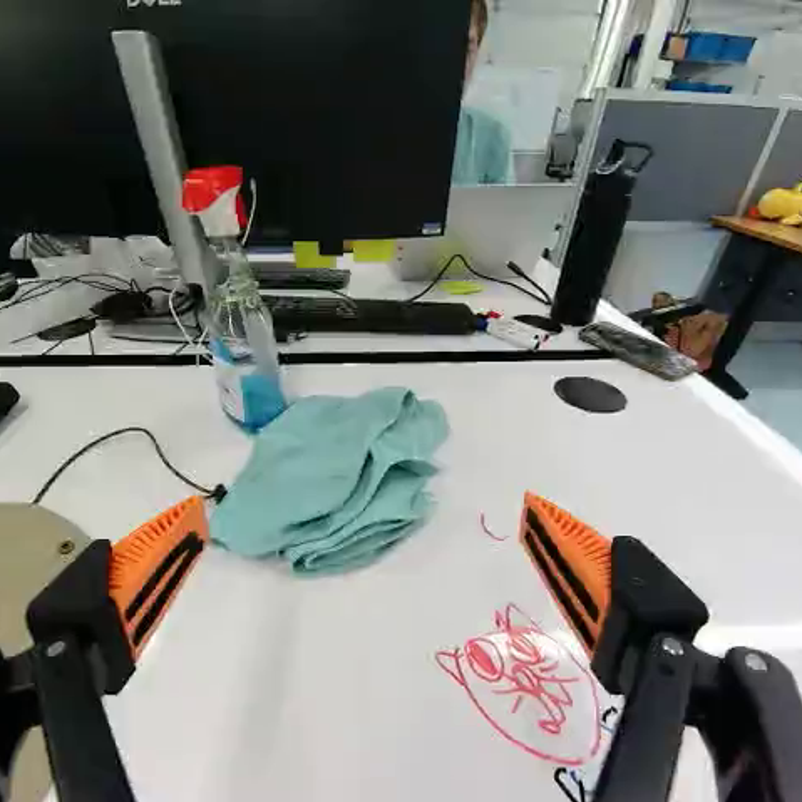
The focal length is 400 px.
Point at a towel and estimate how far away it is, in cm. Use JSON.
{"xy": [330, 493], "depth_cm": 35.3}
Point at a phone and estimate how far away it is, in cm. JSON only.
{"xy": [647, 352], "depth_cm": 61.5}
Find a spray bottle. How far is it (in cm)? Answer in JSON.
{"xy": [240, 322], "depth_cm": 40.4}
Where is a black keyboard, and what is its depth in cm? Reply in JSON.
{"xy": [297, 313], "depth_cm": 68.7}
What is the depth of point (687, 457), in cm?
44.0
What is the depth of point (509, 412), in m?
0.512
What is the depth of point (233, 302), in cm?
39.9
